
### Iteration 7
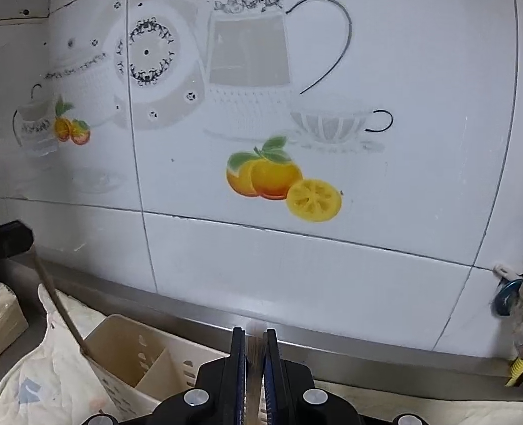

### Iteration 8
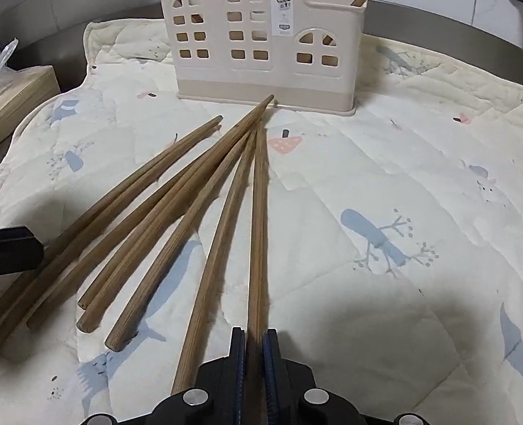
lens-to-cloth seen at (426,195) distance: 19.1 centimetres
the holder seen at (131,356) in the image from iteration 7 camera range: 28.3 centimetres
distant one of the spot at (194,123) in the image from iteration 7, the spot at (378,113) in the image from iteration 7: the spot at (194,123) in the image from iteration 7
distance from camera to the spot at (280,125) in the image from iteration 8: 25.6 centimetres
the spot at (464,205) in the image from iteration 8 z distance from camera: 18.5 centimetres
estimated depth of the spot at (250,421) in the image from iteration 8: 9.5 centimetres
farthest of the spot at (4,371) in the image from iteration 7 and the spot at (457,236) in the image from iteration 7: the spot at (4,371) in the image from iteration 7
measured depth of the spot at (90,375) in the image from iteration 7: 33.1 centimetres
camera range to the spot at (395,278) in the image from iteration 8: 14.3 centimetres
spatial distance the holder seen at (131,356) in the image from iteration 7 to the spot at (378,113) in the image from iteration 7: 32.9 centimetres
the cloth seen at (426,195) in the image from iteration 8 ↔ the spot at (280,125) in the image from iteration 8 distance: 13.1 centimetres
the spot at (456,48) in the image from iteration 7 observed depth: 17.0 centimetres
